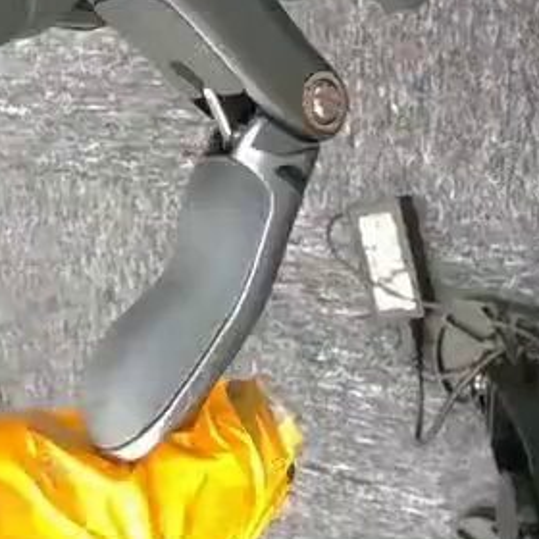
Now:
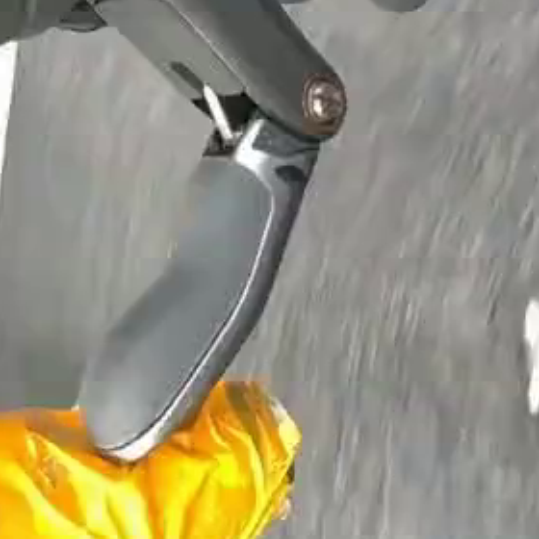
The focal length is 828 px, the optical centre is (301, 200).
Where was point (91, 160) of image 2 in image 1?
out of view
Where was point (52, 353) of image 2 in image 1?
out of view
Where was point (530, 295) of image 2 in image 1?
[363, 209]
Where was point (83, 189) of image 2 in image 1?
out of view
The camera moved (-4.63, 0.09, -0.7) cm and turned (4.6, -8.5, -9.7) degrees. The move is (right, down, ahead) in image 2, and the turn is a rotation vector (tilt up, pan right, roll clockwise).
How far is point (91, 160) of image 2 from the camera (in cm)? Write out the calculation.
In image 1: out of view, so can't triangulate
Depth by eye ≈ 122.9 cm
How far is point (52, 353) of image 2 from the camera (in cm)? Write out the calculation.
In image 1: out of view, so can't triangulate
Depth by eye ≈ 128.8 cm
